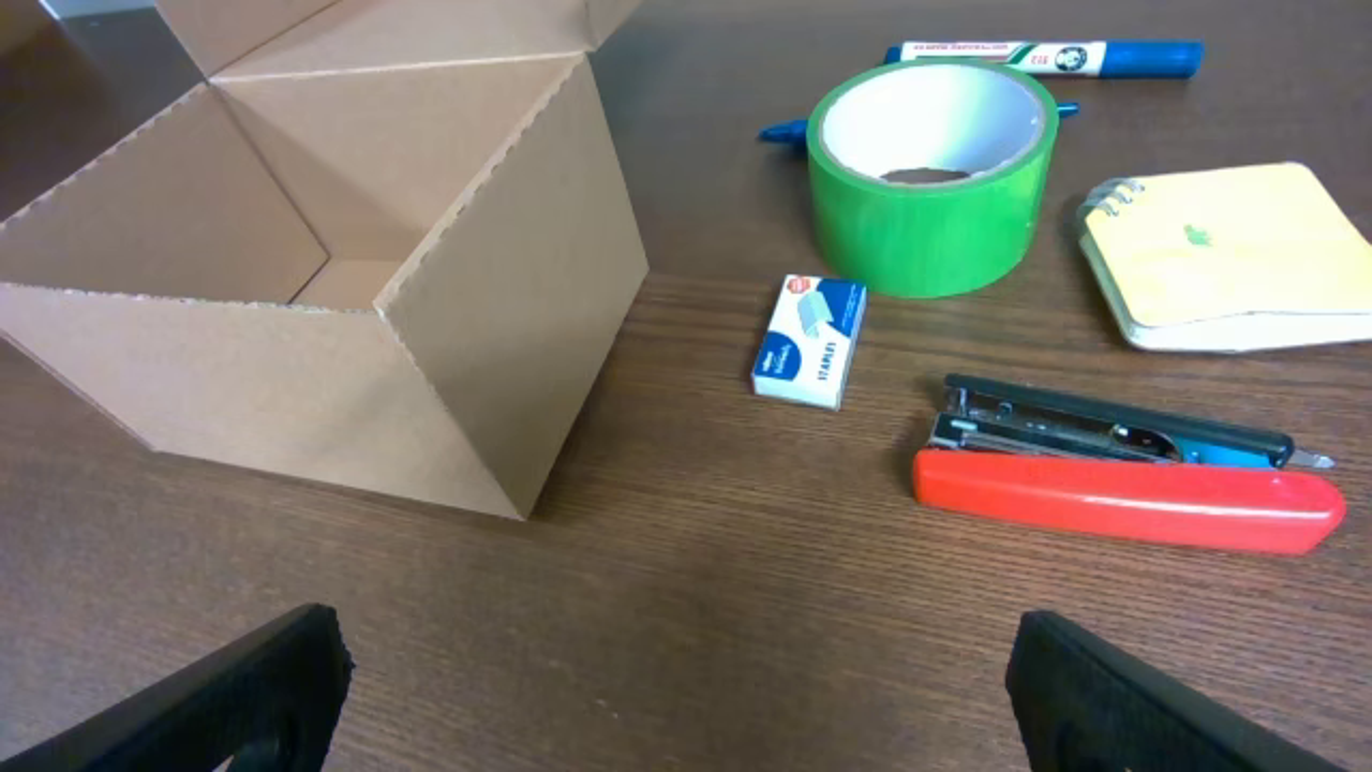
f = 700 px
Q: With respect to the camera, is the blue marker at (1102, 56) moved farther or closer when it's brought to the red stapler at (1051, 459)?
A: closer
Q: Would the robot find the tape roll at (927, 239) too wide for its fingers, which open to 100 millimetres? Return a boolean.
A: false
Q: On the screen, to get to the red stapler at (1051, 459), which vertical direction does the tape roll at (927, 239) need to take?
A: down
Q: Centring the blue marker at (1102, 56) horizontally in the frame: does it need to travel right or left?
A: left
Q: Is the yellow notepad at (1227, 249) sitting left or right of the tape roll at (927, 239) in the photo?
A: right
Q: Which way should someone move the red stapler at (1051, 459) so it appears centred left-to-right in the photo, with the camera unchanged?
A: left
